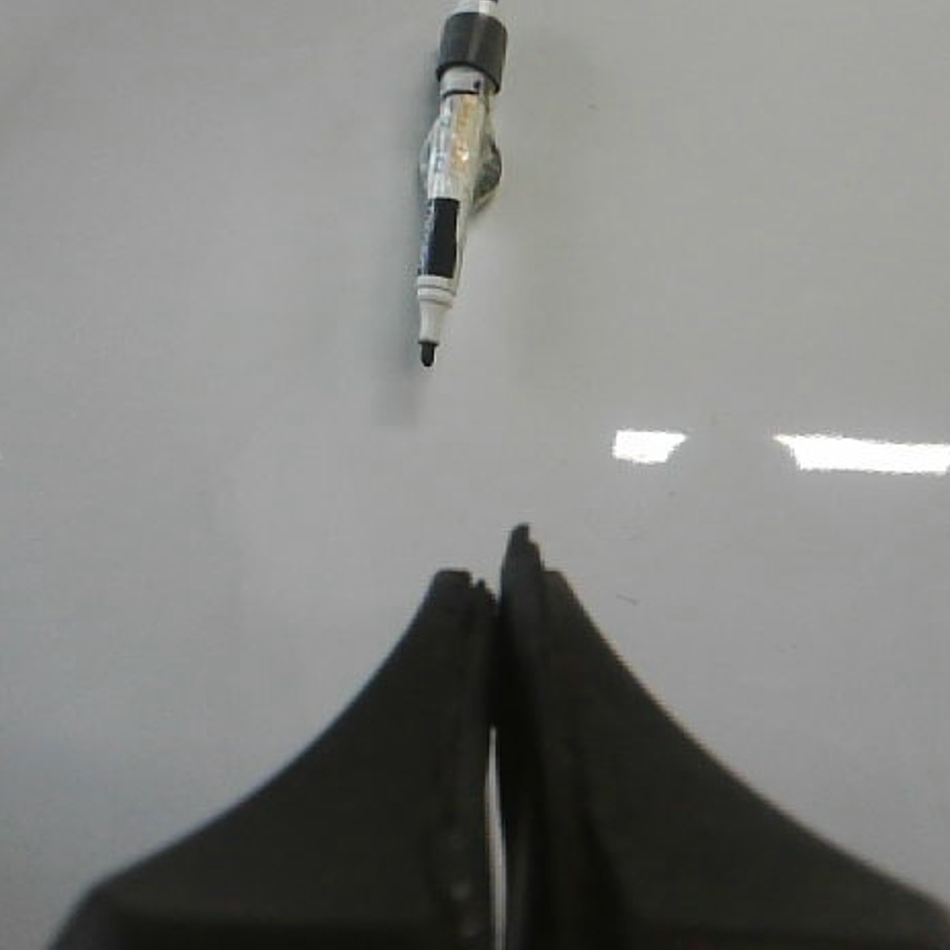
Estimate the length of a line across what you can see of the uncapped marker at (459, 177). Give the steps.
Actual size ≈ 3.1 cm
Endpoints: (420, 176), (500, 180)
Size in the image = √((500 − 420)² + (180 − 176)²) = 80 px
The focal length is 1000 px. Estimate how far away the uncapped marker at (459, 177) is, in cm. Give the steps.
Depth = focal length × actual size / size in the image = 1000 × 3.1 / 80 = 38.8 cm
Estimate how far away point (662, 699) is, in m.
0.356
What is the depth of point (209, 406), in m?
0.370
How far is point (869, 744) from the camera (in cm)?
35.1
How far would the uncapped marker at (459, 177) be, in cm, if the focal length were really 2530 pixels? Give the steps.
Depth = focal length × actual size / size in the image = 2530 × 3.1 / 80 = 98.0 cm
